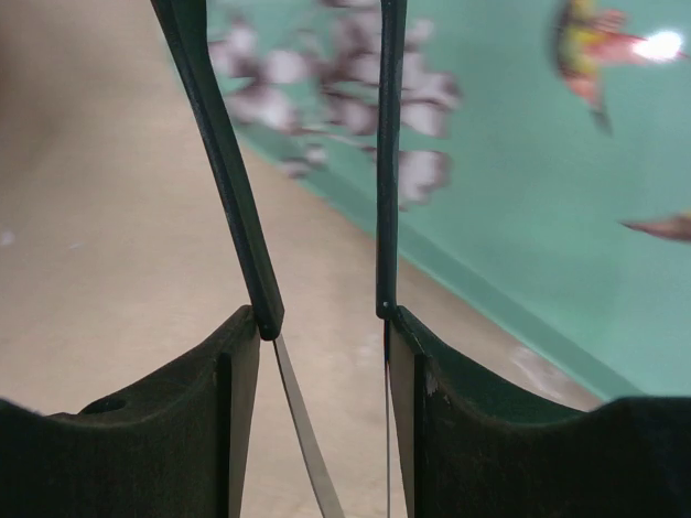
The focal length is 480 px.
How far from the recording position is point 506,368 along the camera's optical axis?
0.223 m

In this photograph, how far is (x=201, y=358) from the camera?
0.322 feet

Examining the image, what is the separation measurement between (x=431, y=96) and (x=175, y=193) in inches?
4.79

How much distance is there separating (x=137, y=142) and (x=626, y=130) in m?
0.210

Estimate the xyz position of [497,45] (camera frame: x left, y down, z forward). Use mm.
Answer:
(-61, -85, 193)

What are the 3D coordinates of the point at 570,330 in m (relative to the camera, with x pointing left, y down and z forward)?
(-0.100, 0.032, 0.214)

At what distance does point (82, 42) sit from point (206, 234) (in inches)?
3.99

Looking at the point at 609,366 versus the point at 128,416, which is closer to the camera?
the point at 128,416

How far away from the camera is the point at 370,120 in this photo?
20.2 centimetres

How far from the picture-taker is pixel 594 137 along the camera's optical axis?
196 millimetres

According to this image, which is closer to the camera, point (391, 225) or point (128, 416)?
point (128, 416)

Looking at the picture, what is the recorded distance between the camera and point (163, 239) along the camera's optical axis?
223mm

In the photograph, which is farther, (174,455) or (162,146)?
(162,146)

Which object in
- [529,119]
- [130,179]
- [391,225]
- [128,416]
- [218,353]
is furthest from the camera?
[130,179]

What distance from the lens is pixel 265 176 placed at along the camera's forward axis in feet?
0.702

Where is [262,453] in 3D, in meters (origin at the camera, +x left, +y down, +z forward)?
(0.043, 0.100, 0.242)

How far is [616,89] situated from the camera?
0.631ft

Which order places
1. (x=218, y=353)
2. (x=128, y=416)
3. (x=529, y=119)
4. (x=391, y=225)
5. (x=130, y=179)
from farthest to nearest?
(x=130, y=179) > (x=529, y=119) > (x=391, y=225) > (x=218, y=353) > (x=128, y=416)

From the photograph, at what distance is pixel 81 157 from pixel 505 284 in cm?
20.3

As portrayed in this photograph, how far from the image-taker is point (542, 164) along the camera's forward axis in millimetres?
200

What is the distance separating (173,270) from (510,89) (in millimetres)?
170

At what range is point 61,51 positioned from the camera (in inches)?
8.24
